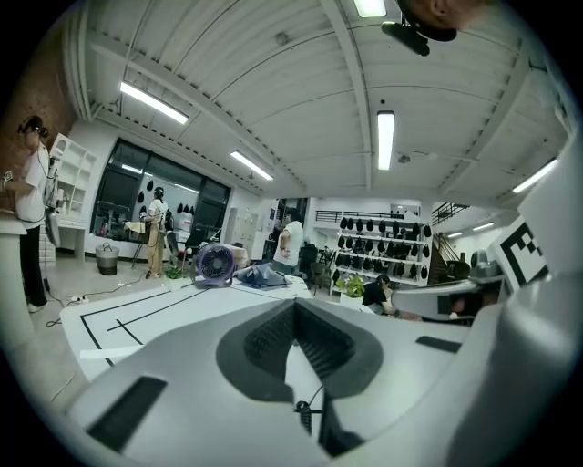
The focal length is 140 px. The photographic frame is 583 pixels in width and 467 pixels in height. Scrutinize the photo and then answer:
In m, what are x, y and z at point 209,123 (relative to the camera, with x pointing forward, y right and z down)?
(1.899, -1.497, -1.996)

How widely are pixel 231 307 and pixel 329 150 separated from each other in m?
2.819

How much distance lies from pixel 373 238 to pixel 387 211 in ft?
6.750

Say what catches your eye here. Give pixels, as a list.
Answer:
- cord (304, 413)

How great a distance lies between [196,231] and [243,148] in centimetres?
206.9

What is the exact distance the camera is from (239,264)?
2709 mm

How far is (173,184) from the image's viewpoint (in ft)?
9.105

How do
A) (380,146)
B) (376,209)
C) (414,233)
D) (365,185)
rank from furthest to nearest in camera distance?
(376,209), (365,185), (414,233), (380,146)

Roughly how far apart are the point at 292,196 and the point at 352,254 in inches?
115.51

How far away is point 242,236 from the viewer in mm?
4055

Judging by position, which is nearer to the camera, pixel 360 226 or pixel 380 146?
pixel 380 146

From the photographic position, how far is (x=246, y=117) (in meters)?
1.789

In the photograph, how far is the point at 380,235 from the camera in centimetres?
273.1

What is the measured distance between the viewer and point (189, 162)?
9.265 feet

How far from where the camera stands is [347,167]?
8.945ft

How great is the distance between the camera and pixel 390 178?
262.2cm

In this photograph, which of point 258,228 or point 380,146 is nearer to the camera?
point 380,146

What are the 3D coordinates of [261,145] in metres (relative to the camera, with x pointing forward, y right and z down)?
(2.489, -0.611, -1.773)
